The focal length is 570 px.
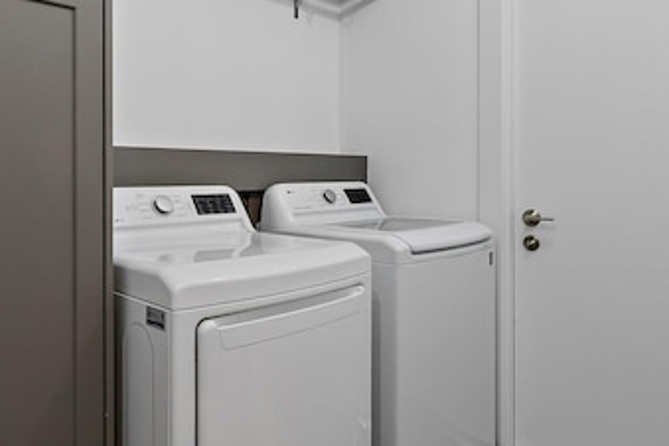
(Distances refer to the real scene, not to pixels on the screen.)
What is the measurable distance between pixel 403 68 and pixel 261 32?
26.2 inches

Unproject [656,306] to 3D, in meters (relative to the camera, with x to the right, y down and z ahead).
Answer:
(1.06, 0.27, 2.12)

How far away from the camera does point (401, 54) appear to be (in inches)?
102

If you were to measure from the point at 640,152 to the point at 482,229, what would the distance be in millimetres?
577

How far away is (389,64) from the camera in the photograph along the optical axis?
2.64 meters

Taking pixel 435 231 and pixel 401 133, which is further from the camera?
pixel 401 133

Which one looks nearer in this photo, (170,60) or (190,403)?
(190,403)

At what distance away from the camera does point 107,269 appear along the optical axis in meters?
1.26

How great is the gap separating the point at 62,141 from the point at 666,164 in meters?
1.90

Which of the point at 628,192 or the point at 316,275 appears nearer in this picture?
the point at 316,275

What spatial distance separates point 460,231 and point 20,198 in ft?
4.86

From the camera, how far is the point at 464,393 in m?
2.12

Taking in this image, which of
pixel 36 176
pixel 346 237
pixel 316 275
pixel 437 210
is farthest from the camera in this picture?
pixel 437 210

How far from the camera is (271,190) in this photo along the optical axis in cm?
228

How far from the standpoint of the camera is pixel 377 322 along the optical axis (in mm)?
1866

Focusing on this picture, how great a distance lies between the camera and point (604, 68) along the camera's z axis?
7.03ft

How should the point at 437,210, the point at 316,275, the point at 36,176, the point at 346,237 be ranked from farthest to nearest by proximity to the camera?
1. the point at 437,210
2. the point at 346,237
3. the point at 316,275
4. the point at 36,176

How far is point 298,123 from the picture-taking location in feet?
8.64

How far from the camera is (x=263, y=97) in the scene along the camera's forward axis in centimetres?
245

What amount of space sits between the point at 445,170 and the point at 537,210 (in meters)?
0.39

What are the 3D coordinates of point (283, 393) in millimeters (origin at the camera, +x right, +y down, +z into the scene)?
(-131, 400, 1396)

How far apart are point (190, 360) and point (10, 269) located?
415mm

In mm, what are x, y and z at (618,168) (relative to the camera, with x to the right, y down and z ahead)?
(979, -203, 2145)
